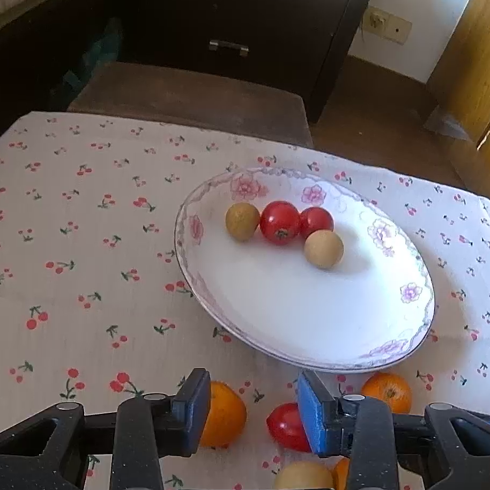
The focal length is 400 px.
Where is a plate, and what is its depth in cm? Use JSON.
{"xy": [360, 314], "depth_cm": 27.8}
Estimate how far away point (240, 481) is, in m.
0.193
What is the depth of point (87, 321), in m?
0.224
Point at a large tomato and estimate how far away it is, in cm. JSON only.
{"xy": [283, 424], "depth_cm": 19.9}
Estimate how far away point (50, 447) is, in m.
0.071
